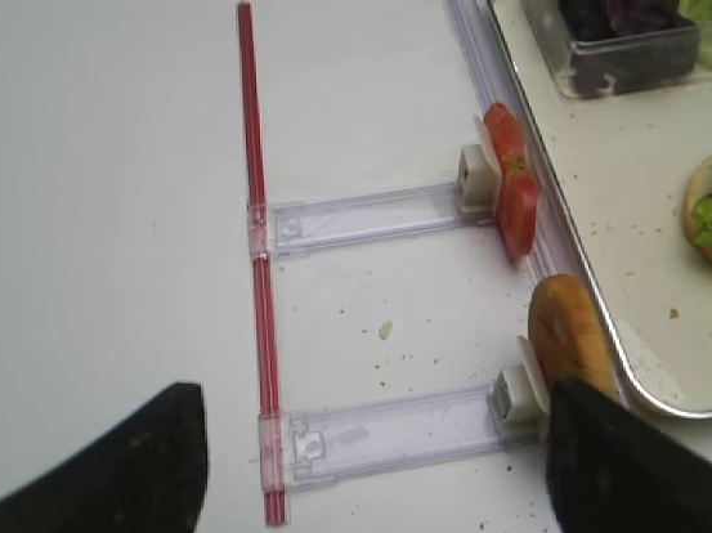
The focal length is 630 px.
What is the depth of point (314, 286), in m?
0.38
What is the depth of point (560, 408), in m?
0.11
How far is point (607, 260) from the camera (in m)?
0.38
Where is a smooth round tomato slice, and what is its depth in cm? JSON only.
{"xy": [519, 192], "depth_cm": 34.1}
